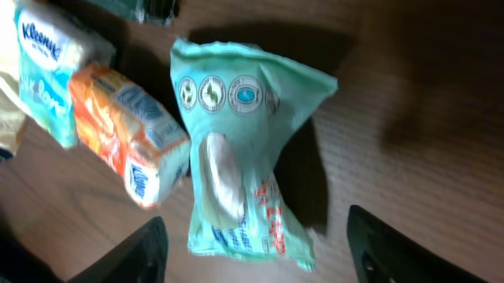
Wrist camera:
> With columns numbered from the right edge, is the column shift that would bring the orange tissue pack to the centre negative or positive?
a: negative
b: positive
a
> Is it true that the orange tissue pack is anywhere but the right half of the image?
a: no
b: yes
b
